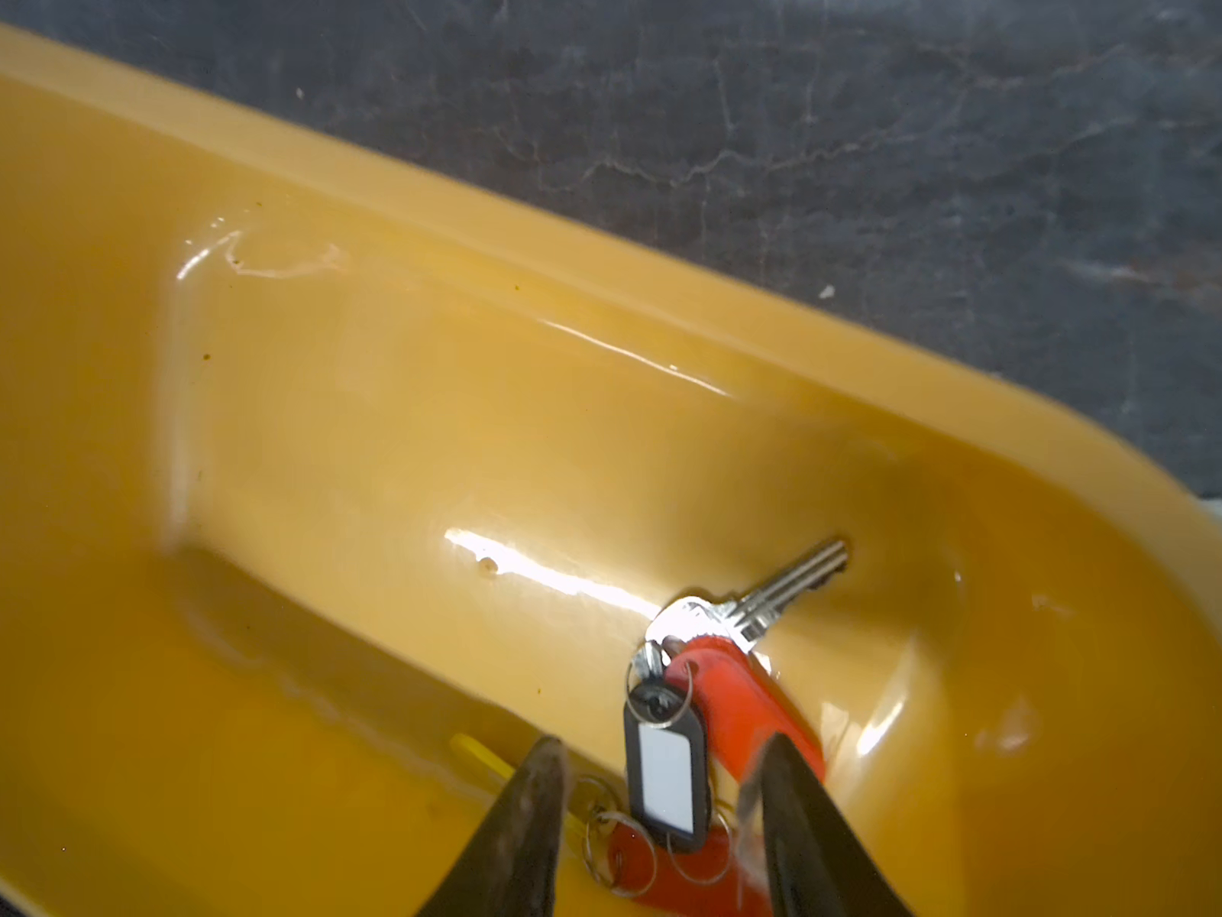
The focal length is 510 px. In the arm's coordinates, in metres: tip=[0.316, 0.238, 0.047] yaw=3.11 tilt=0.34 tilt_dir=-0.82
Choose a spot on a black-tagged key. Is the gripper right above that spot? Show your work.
Black-tagged key: pixel (664, 753)
Going straight down, the gripper lands at: (697, 652)
Offset right in the picture ≈ -0.008 m
Offset up in the picture ≈ -0.026 m
Picture right, in the arm's axes = (cos(yaw), sin(yaw)) = (cos(3.11), sin(3.11)) = (-1.000, 0.032)
Picture up, in the arm's axes = (-sin(yaw), cos(yaw)) = (-0.032, -1.000)
Move = offset right * picture right + offset up * picture up = -0.008 * (-1.000, 0.032) + (-0.026) * (-0.032, -1.000) = (0.009, 0.026) m
New position = tip + move = (0.316, 0.238) + (0.009, 0.026) = (0.325, 0.264) m
Length of the move = sqrt(0.009^2 + 0.026^2) = 0.028 m
Lined up (within 0.02 m)? 0.028 >= 0.02, so no
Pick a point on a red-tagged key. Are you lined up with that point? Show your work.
Red-tagged key: pixel (741, 704)
Going straight down, the gripper lands at: (697, 652)
Offset right in the picture ≈ 0.010 m
Offset up in the picture ≈ -0.012 m
Picture right, in the arm's axes = (cos(yaw), sin(yaw)) = (cos(3.11), sin(3.11)) = (-1.000, 0.032)
Picture up, in the arm's axes = (-sin(yaw), cos(yaw)) = (-0.032, -1.000)
Move = offset right * picture right + offset up * picture up = 0.010 * (-1.000, 0.032) + (-0.012) * (-0.032, -1.000) = (-0.010, 0.012) m
New position = tip + move = (0.316, 0.238) + (-0.010, 0.012) = (0.306, 0.250) m
Length of the move = sqrt((-0.010)^2 + 0.012^2) = 0.016 m
Lined up (within 0.02 m)? 0.016 < 0.02, so yes
